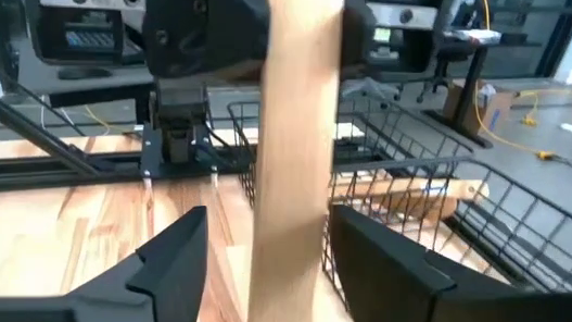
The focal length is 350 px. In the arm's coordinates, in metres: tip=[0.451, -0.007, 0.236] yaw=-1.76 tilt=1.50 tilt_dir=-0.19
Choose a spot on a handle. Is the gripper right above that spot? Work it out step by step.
Handle: at (296, 169)
Spot straight below the gripper: (274, 217)
Gap right in the picture ≈ 0.005 m
Gap up in the picture ≈ -0.004 m
Picture right, in the arm's axes = (cos(yaw), sin(yaw)) = (cos(-1.76), sin(-1.76)) = (-0.188, -0.982)
Picture up, in the arm's axes = (-sin(yaw), cos(yaw)) = (0.982, -0.188)
Move = gap right × picture right + gap up × picture up = 0.005 × (-0.188, -0.982) + (-0.004) × (0.982, -0.188) = (-0.005, -0.004) m
Goal = tip + move = (0.451, -0.007) + (-0.005, -0.004) = (0.446, -0.011) m
Distance to move = √((-0.005)² + (-0.004)²) = 0.006 m
Lined up (within 0.02 m)? 0.006 < 0.02, so yes
